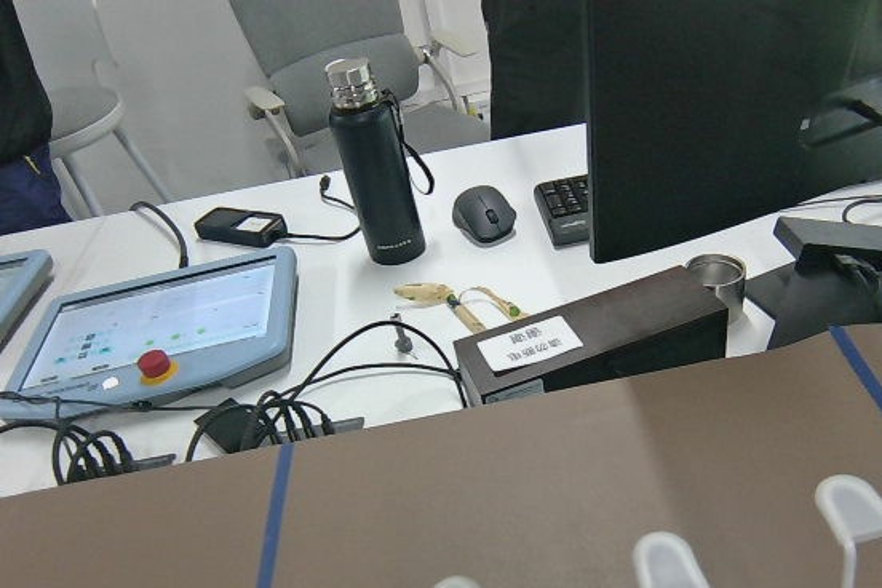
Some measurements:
If this photo were cropped to just its left half, would most of the cup survive the crop?
Answer:
no
To check whether a tray fits between them, you run a ruler from the cup toward the bottle at (363, 120). Which way in the picture does it point, left or right?
Answer:
left
